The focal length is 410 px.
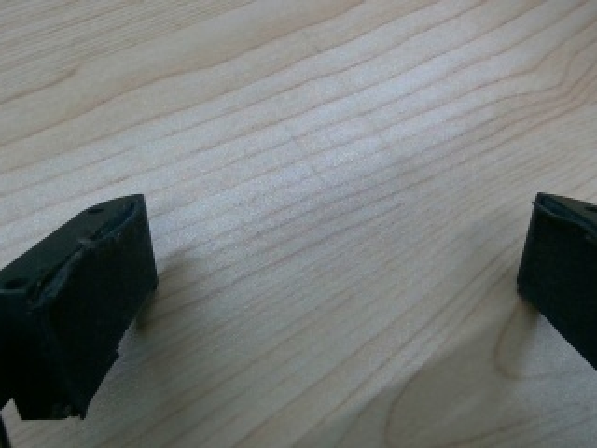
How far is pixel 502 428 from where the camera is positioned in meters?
0.084

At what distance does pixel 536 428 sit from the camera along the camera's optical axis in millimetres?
84

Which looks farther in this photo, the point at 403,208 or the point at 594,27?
the point at 594,27

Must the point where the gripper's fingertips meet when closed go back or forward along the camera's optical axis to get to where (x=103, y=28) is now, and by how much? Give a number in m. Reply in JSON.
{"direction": "forward", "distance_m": 0.020}

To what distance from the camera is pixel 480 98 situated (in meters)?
0.118

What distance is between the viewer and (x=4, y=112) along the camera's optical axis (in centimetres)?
11.8

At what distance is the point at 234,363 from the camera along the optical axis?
0.297ft

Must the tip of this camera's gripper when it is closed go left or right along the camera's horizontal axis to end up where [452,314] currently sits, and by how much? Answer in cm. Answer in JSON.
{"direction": "right", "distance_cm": 2.3}

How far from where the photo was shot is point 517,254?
99 mm

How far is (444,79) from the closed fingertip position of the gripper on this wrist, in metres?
0.056

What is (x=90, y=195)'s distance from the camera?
0.107 metres

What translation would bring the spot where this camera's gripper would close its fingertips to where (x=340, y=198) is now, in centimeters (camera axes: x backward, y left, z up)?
(0.5, 0.2, 0.9)

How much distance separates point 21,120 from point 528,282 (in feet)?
0.462

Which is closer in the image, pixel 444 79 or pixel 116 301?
pixel 116 301

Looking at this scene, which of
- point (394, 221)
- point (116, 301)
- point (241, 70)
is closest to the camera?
point (116, 301)

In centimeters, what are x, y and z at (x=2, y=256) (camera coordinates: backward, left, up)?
(-10.1, 7.3, -0.8)

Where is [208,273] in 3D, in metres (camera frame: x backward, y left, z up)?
(-0.099, 0.022, -0.012)

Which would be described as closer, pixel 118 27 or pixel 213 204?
pixel 213 204

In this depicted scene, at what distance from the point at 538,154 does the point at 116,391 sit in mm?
122

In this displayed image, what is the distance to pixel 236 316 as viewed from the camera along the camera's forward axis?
0.095 m

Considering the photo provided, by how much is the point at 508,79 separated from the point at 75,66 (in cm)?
13.2

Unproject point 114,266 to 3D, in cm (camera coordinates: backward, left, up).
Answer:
(-7.3, 3.3, -0.8)

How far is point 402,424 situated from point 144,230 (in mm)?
67

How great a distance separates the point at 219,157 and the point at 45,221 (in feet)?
0.153

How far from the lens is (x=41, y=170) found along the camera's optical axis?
111mm

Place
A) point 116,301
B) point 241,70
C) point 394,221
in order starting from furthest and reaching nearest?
point 241,70 → point 394,221 → point 116,301
